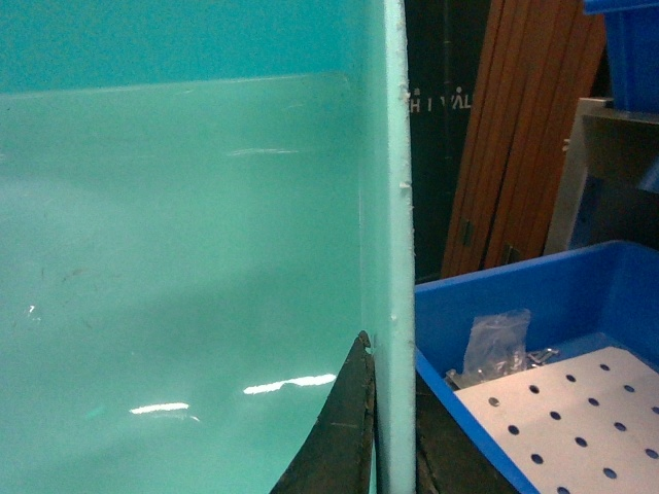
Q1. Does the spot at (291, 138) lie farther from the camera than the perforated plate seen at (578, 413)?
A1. no

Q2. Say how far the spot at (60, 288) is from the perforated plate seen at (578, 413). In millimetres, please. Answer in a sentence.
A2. The Euclidean distance from the spot at (60, 288) to the perforated plate seen at (578, 413) measures 533 mm.

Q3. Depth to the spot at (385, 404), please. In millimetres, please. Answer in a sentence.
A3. From the lens, the spot at (385, 404) is about 76 mm away.

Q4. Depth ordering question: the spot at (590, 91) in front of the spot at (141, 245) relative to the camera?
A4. no

